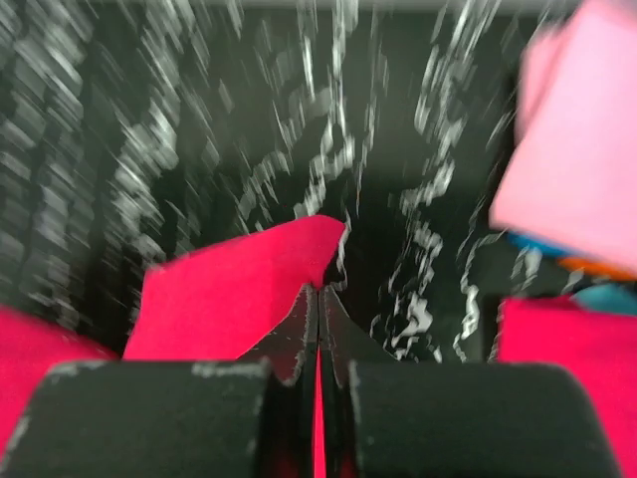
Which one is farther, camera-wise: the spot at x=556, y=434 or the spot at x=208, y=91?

spot at x=208, y=91

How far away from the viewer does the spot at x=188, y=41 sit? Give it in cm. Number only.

46.5

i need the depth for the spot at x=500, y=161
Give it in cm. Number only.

41.3

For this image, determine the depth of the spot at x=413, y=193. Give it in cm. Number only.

42.2

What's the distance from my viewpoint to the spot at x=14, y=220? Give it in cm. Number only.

47.7

